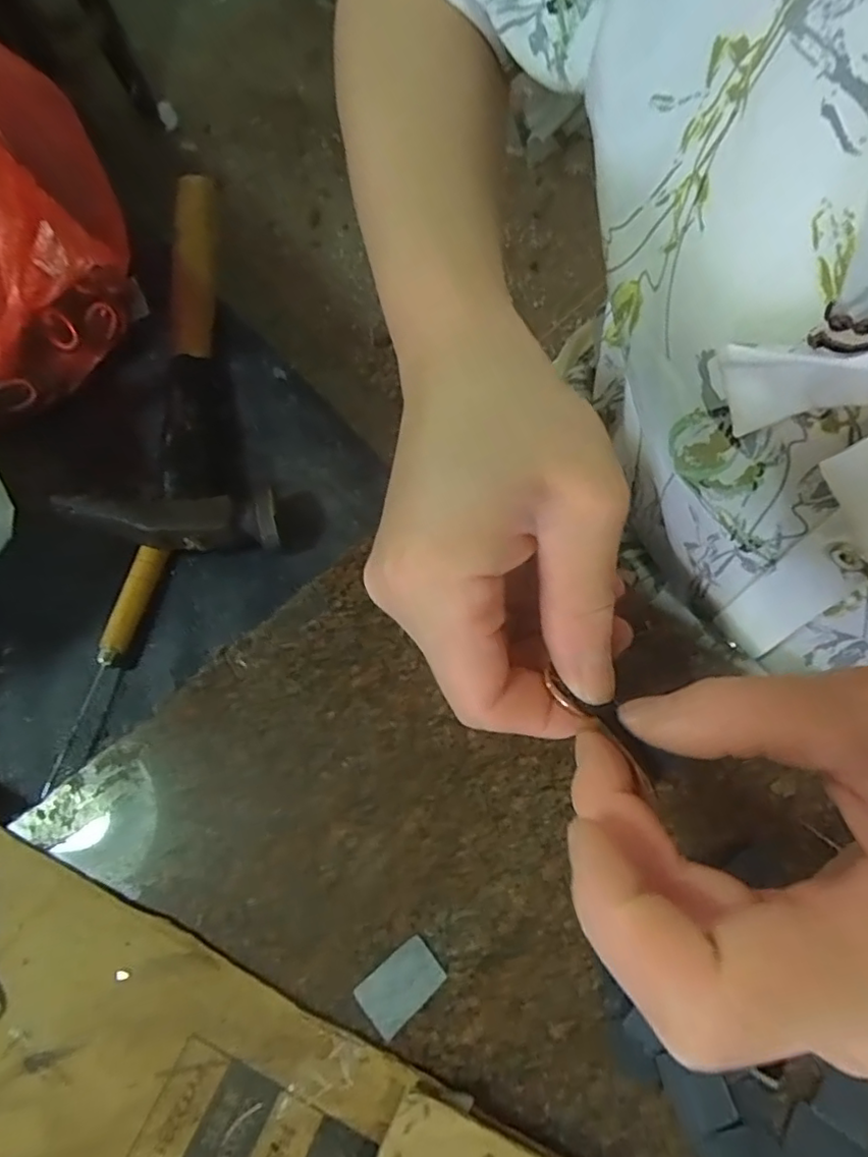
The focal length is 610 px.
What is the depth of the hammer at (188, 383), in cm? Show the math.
Opposite edges: (208, 177), (70, 518)
Physical size across the view ~ 18.5 cm
Size in pixels = sqrt((208 - 70)**2 + (518 - 177)**2) = 368 px
Distance = focal length * physical size / size in pixels = 610 * 18.5 / 368 = 30.7 cm
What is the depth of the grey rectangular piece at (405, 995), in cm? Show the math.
Opposite edges: (367, 1018), (435, 956)
Physical size across the view ~ 3.3 cm
Size in pixels = sqrt((435 - 367)**2 + (1018 - 956)**2) = 92 px
Distance = focal length * physical size / size in pixels = 610 * 3.3 / 92 = 21.9 cm
